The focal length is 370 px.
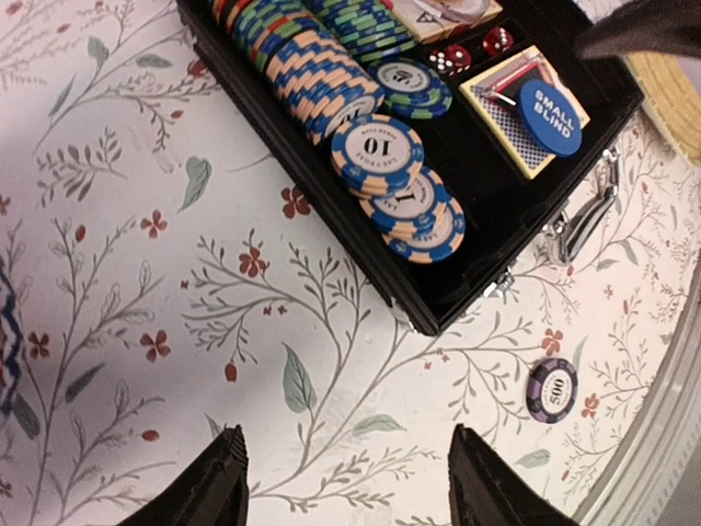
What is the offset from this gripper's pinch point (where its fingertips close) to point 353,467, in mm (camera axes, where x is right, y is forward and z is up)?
(3, 66, -48)

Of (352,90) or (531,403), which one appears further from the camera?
(531,403)

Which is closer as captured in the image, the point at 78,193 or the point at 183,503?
the point at 183,503

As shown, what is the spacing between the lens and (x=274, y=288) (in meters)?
0.165

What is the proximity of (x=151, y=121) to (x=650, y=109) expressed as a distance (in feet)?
1.280

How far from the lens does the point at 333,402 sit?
0.163m

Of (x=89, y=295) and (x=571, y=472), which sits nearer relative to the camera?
(x=89, y=295)

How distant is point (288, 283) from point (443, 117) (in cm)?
11.2

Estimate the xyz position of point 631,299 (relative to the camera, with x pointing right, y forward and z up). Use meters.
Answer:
(0.216, 0.226, -0.032)

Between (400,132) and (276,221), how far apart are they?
0.227 ft

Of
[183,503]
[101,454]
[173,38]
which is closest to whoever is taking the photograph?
[183,503]

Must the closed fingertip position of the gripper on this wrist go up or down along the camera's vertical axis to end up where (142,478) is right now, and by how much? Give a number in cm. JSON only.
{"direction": "down", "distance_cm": 5.0}

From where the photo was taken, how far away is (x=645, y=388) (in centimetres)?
22.0

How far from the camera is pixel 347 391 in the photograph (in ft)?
0.543

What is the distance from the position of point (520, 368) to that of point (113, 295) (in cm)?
21.4

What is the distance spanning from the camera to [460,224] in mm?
161

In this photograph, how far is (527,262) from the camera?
0.203 m

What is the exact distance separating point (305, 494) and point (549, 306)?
0.172 meters

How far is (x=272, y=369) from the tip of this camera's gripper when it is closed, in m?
0.073

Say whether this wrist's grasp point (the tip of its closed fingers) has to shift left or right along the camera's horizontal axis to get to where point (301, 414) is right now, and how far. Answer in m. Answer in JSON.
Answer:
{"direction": "left", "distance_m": 0.021}

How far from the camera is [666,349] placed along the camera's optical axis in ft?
0.767

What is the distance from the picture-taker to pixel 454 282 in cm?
15.0

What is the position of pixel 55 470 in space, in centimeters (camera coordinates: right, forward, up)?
(-14.1, 12.2, -10.3)

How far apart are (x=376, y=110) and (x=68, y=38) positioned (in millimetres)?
192

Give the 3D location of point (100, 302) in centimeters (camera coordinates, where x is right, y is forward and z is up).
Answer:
(-11.2, 14.3, -2.0)

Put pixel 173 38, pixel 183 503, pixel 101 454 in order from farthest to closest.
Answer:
pixel 173 38 → pixel 101 454 → pixel 183 503

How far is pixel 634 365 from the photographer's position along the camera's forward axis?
219 millimetres
